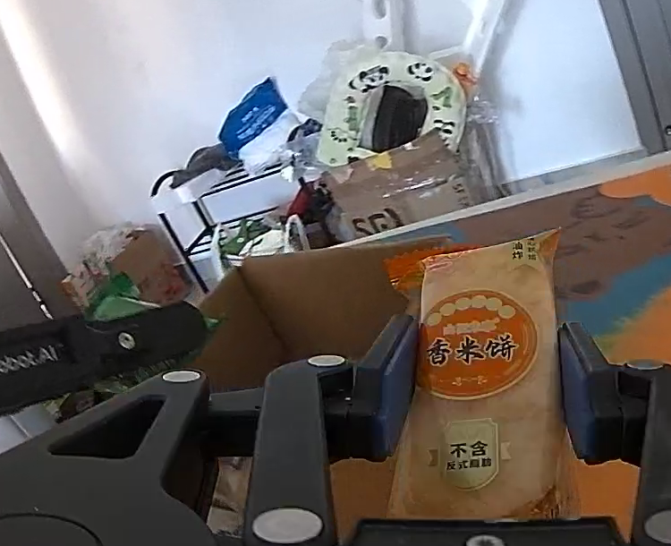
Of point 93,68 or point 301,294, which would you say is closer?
point 301,294

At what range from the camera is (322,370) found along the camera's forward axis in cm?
10.1

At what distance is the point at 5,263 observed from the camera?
8.664 ft

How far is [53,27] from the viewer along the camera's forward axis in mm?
2274

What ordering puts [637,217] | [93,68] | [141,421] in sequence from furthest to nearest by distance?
[93,68] > [637,217] > [141,421]

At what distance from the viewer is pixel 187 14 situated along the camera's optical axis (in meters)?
2.06

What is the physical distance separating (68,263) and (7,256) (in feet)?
0.92

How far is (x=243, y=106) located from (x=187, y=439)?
2.06 m

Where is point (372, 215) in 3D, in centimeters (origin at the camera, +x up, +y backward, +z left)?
(16.0, -185.7, -10.3)

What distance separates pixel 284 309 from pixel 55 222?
101.38 inches

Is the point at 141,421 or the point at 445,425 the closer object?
the point at 141,421

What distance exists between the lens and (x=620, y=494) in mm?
259

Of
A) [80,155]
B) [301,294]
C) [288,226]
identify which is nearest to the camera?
[301,294]

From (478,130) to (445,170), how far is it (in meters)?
0.20

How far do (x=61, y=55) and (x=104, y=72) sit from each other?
0.22 metres

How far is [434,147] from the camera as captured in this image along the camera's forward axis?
5.522 feet

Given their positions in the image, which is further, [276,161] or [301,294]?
[276,161]

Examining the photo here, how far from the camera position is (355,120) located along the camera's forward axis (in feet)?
5.58

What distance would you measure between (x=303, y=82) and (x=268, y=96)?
0.393ft

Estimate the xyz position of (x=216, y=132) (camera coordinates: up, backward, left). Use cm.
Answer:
(47.5, -228.1, 42.6)

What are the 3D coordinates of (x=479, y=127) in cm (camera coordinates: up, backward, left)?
(40.3, -179.9, -39.6)

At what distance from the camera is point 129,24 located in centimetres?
216.0

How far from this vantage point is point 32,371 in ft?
0.57
